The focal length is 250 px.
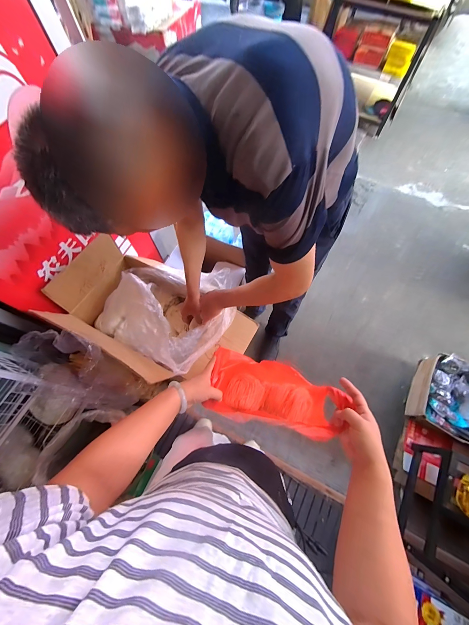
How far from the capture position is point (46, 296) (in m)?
0.840

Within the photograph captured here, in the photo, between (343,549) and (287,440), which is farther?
(287,440)

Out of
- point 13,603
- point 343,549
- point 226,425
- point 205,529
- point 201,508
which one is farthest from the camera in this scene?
point 226,425

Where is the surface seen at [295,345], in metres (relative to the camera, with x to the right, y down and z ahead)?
(0.355, 0.192, 1.487)

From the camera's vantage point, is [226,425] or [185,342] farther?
[226,425]

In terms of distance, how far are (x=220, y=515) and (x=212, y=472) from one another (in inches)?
7.65

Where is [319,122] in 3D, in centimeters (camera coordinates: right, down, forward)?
(12.3, -27.5, 36.9)

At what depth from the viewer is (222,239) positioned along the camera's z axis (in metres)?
1.367

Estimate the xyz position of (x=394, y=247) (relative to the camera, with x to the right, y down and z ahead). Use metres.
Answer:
(1.110, -0.450, 1.764)

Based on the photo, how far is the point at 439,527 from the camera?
87.1 cm

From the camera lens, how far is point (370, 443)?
0.401 meters

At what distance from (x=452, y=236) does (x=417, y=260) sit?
0.379 m

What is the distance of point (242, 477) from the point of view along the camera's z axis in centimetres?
45.8

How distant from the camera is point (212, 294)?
30.29 inches

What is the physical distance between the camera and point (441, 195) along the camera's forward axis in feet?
6.737

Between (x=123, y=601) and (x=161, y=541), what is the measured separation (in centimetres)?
4.5

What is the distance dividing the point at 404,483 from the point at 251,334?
0.979m

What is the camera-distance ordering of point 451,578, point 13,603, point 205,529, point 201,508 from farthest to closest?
1. point 451,578
2. point 201,508
3. point 205,529
4. point 13,603

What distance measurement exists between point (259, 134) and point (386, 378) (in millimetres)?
1390

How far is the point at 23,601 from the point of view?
15.4 cm

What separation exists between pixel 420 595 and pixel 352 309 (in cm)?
117.9

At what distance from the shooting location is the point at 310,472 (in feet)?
4.057

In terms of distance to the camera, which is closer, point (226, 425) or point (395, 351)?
point (226, 425)
